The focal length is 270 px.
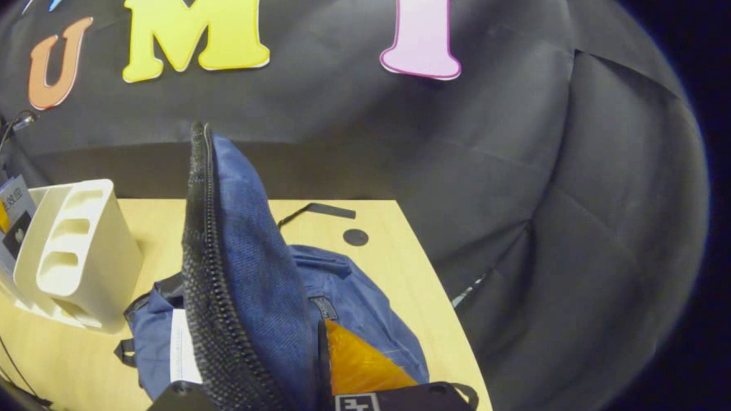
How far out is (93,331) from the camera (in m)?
0.23

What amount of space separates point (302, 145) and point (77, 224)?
505mm

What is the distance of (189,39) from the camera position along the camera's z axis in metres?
0.39

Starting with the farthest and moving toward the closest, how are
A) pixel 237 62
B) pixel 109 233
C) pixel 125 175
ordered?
pixel 125 175 → pixel 237 62 → pixel 109 233

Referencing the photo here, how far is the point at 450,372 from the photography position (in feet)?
1.14

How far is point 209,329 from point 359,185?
64.5cm

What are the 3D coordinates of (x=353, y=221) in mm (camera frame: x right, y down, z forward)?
(-29, 42, 670)

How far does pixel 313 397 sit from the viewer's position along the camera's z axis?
0.213 ft

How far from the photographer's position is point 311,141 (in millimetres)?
589

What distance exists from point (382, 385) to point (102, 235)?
449 mm

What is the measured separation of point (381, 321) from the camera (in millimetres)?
343

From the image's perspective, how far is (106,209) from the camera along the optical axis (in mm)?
289

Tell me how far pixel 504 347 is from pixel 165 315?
1039 mm

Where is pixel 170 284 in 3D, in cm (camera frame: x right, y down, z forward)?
(-29.6, 13.6, 32.2)

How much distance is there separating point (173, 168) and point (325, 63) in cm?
46.1

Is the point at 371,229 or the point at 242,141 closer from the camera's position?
the point at 242,141

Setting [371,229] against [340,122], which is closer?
[340,122]

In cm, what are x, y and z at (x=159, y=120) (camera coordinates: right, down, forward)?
(-46.6, -24.7, 47.7)

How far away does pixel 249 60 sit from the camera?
0.45 m

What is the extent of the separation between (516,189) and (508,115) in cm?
24.9

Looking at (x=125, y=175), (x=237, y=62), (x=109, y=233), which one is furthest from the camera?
(x=125, y=175)

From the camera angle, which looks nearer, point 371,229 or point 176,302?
point 176,302

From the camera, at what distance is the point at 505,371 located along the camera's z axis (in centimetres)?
72.0
